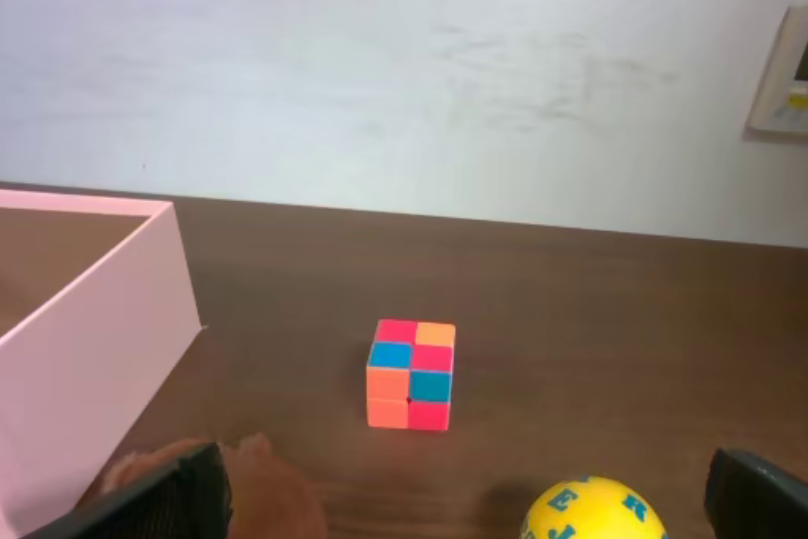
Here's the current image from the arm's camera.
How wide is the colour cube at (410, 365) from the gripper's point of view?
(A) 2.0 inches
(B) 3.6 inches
A
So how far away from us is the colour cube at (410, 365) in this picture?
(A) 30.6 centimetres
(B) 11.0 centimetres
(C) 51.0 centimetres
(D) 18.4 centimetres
A
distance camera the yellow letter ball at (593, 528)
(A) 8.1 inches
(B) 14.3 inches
A
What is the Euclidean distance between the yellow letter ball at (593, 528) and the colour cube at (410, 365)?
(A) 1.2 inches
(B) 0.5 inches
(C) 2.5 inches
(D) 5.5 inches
D
